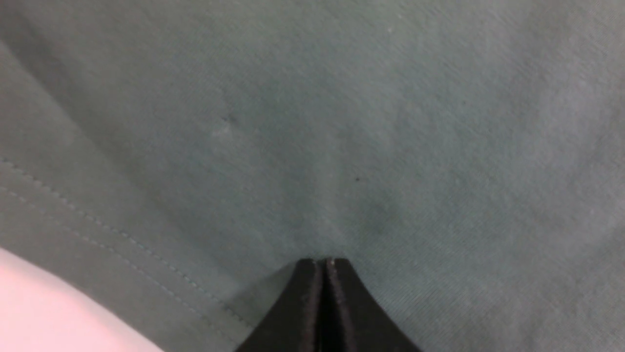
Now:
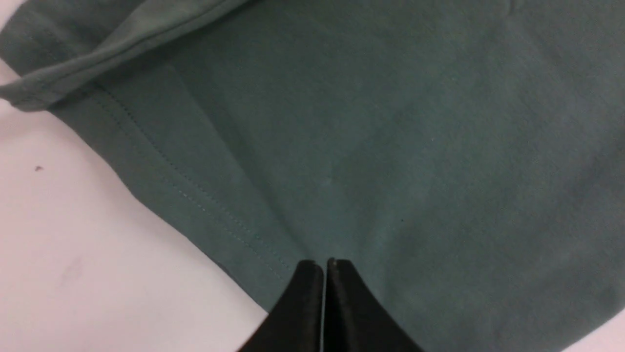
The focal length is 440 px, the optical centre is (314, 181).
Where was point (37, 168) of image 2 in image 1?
out of view
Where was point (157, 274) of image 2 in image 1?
out of view
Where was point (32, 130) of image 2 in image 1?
out of view
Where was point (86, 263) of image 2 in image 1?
out of view
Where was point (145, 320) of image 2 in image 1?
out of view
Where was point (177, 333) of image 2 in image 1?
out of view
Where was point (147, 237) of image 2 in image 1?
out of view
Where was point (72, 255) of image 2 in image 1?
out of view
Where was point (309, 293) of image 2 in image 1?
on the gripper
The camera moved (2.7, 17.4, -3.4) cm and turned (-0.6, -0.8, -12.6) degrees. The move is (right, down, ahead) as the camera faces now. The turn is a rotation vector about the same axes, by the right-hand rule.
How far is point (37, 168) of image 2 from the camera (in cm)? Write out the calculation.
Same point in image 1: out of view, so can't triangulate
Depth ≈ 19.7 cm
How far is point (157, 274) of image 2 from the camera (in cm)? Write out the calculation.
Same point in image 1: out of view, so can't triangulate
Depth ≈ 20.3 cm
